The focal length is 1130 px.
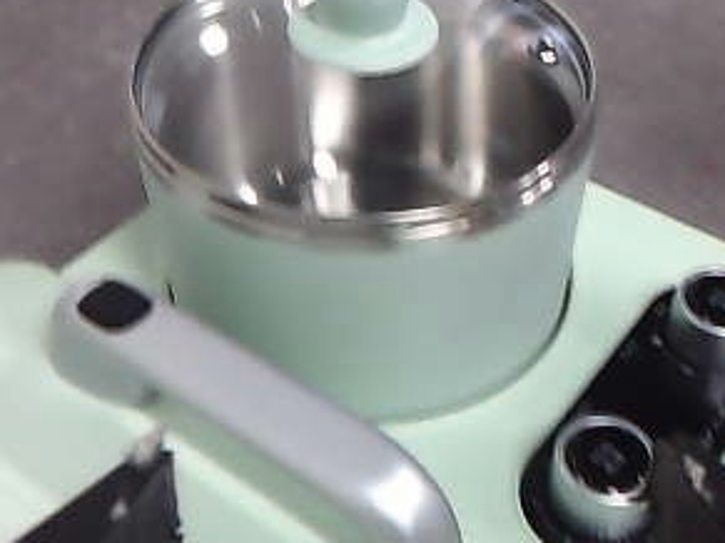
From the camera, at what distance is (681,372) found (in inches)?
15.71

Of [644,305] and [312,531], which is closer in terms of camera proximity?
[312,531]

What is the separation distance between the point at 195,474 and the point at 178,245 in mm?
77

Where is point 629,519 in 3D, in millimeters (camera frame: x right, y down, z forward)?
(81, 75, 346)

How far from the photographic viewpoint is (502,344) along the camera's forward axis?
383 mm

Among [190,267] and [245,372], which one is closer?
[245,372]

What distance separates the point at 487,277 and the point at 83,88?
34.5cm

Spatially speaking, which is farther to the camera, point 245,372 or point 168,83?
point 168,83

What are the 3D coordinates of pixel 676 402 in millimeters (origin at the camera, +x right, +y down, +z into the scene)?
(109, 45, 391)

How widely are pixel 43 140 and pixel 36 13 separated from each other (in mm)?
123

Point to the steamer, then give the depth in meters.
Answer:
(350, 282), 0.338 meters

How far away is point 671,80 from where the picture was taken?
0.618 meters

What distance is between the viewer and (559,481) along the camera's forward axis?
1.157ft

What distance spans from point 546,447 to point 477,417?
1.09 inches

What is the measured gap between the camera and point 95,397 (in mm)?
353

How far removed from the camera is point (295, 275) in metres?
0.341

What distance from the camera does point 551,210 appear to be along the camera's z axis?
0.353m

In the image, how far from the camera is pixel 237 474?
0.328 metres
